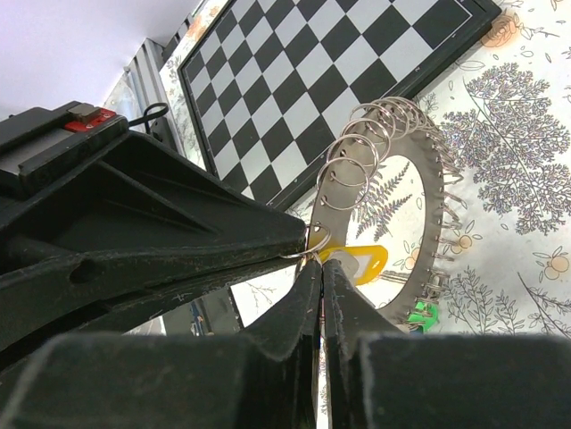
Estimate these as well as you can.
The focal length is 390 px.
point column 95, row 214 z-depth: 14.3 centimetres
depth to point column 358, row 136: 16.3 centimetres
Euclidean point column 392, row 160–point column 566, row 70: 13.8 centimetres
point column 392, row 160 camera distance: 32.3 centimetres
range to point column 494, row 34: 28.2 centimetres
range offset point column 243, row 248 behind point column 133, row 364: 10.9 centimetres
depth reading for point column 566, row 70: 24.3 centimetres
